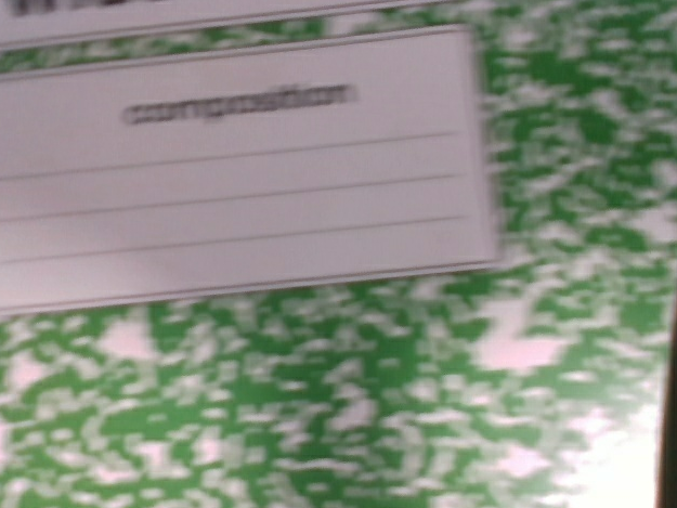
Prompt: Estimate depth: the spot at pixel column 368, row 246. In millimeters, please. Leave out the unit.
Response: 113

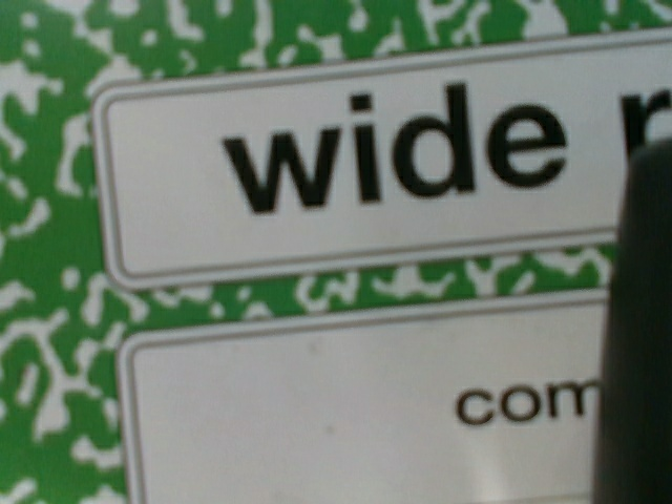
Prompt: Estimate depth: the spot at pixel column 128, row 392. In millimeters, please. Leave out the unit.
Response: 57

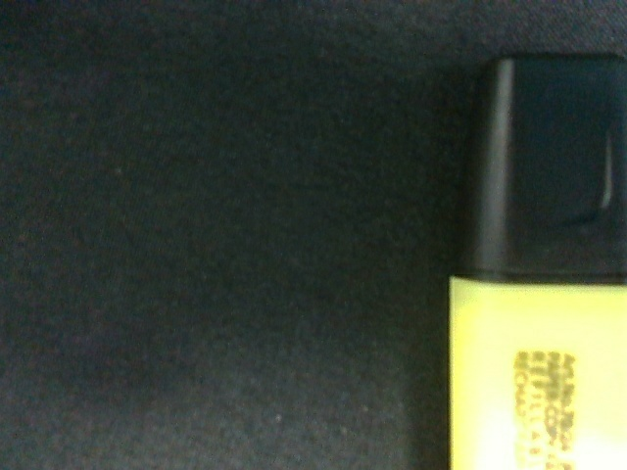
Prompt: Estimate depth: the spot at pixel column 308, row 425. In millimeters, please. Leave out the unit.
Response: 97

